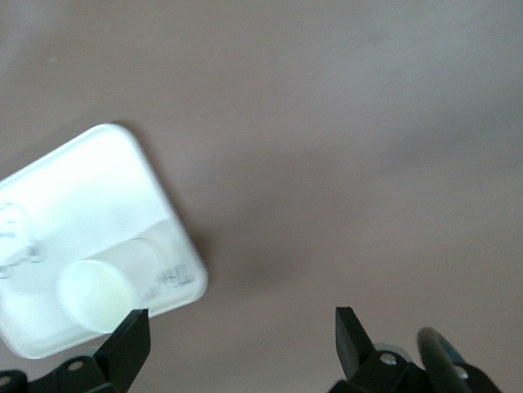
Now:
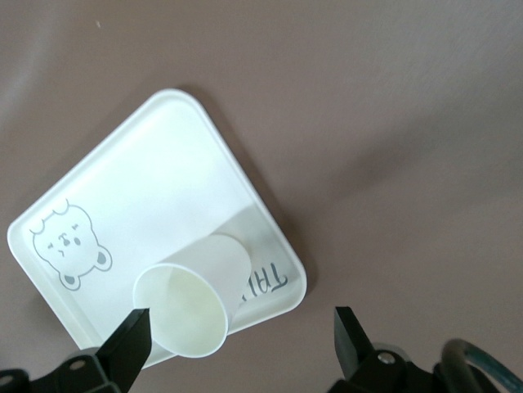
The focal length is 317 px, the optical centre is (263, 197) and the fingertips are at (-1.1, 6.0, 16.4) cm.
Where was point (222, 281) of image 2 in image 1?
[139, 277]
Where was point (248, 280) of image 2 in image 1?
[159, 277]
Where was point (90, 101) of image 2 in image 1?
[35, 121]
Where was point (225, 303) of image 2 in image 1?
[140, 294]
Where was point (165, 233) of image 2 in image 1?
[92, 235]
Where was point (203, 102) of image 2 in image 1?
[137, 135]
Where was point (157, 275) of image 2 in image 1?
[84, 269]
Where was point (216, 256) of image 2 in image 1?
[133, 257]
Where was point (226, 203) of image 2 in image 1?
[147, 216]
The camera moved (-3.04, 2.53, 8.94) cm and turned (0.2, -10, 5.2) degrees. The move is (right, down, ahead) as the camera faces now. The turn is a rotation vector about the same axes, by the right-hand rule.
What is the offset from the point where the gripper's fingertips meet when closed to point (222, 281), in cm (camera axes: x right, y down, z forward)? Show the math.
Match in image 1: (139, 277)
Lens distortion: small, but the point shifts too little to triangulate reliably
Depth ≈ 22.9 cm
Right of the camera = (x - centre x) × depth / focal length = (222 - 263) × 22.9 / 317 = -3.0 cm
Down from the camera = (y - centre y) × depth / focal length = (281 - 197) × 22.9 / 317 = 6.1 cm
From the fingertips = (right, down, depth) - fingertips = (-3.0, 6.1, 22.9) - (-1.1, 6.0, 16.4) = (-1.9, 0.1, 6.5) cm
If I closed now, would that point be between the fingertips? no
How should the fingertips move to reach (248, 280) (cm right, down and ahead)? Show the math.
Match in image 1: (159, 277)
Lens distortion: small
Without the rotation = (159, 277) rotated by (-0.2, 10, -5.2) degrees = (225, 281)
Disparity in x = 225 - 248 = -23 px
Pixels from centre = 225 - 263 = -38 px
Depth = (focal length × move right - pixels from centre × move ahead) / disparity = (317 × (-3.04) - (-38) × 8.94) / (-23) = (-963.68 - (-339.72)) / (-23) = -623.96 / (-23) = 27.1 cm
Right of the camera = (x - centre x) × depth / focal length = (248 - 263) × 27.1 / 317 = -1.3 cm
Down from the camera = (y - centre y) × depth / focal length = (280 - 197) × 27.1 / 317 = 7.1 cm
From the fingertips = (right, down, depth) - fingertips = (-1.3, 7.1, 27.1) - (-1.1, 6.0, 16.4) = (-0.2, 1.1, 10.7) cm
If I closed now, would that point be between the fingertips? no
